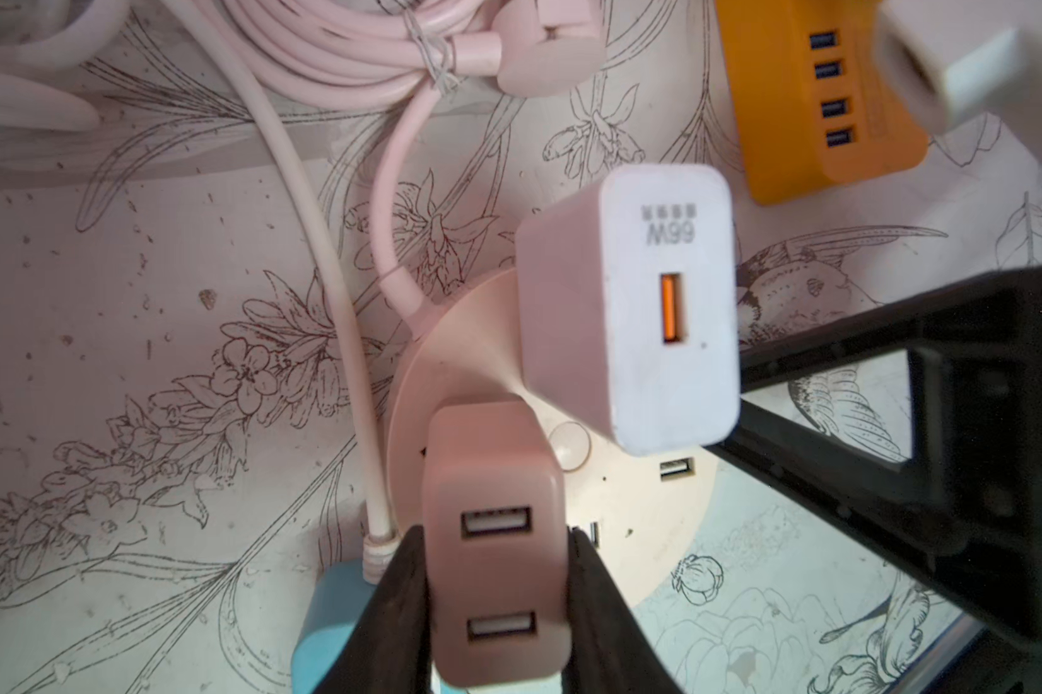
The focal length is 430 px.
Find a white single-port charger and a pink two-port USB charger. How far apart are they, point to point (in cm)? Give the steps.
White single-port charger: pixel (667, 307), depth ≈ 7.7 cm
Pink two-port USB charger: pixel (497, 597), depth ≈ 7.6 cm
Offset across the image ≈ 5.7 cm
Depth offset = 7.7 − 7.6 = 0.1 cm
Distance = √(offset across the image² + depth offset²) = √(5.7² + 0.1²) = 5.7 cm
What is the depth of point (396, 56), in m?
0.136
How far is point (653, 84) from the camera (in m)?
0.162
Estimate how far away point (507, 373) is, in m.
0.120
